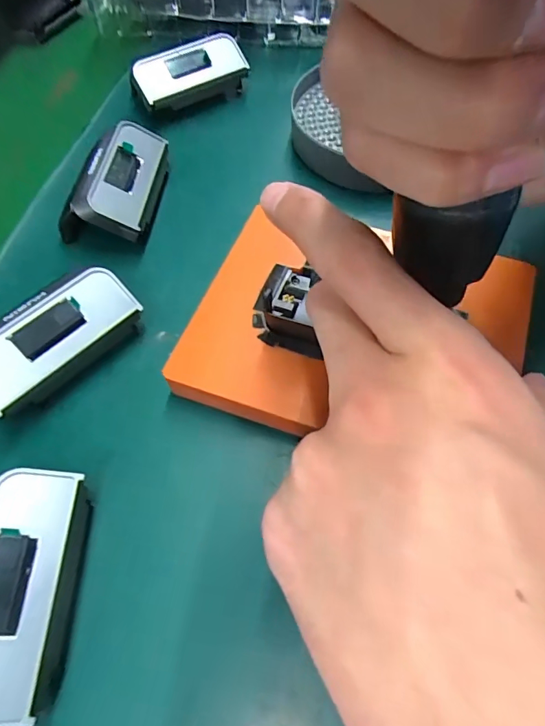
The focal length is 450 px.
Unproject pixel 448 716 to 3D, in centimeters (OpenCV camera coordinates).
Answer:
(3.1, 6.3, 8.1)

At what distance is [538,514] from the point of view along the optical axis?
9.2cm

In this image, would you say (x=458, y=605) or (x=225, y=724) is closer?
(x=458, y=605)

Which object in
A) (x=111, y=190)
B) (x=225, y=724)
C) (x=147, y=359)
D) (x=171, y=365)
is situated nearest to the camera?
(x=225, y=724)

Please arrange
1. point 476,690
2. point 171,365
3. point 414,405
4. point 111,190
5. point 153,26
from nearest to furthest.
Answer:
point 476,690 → point 414,405 → point 171,365 → point 111,190 → point 153,26

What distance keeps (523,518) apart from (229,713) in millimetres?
117

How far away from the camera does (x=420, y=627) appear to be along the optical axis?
0.292ft

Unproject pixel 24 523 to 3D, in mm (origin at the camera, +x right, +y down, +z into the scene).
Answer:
(-85, 55, 157)

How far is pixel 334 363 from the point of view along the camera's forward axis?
129 millimetres

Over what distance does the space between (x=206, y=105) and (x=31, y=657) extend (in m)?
0.32

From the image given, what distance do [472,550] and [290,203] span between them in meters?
0.11

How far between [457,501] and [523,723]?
0.120ft

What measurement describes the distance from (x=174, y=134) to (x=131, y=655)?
292 mm

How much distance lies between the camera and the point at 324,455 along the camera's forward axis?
0.11m

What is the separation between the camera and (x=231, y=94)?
319mm

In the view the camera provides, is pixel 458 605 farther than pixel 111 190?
No

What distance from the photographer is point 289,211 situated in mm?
144

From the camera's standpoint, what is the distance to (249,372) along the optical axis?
189mm

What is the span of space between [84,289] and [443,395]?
0.16 metres

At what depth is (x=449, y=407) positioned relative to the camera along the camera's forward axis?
10.5cm

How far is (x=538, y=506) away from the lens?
0.304ft

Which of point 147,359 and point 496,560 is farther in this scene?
point 147,359

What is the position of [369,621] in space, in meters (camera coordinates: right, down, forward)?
(0.020, 0.054, 0.095)
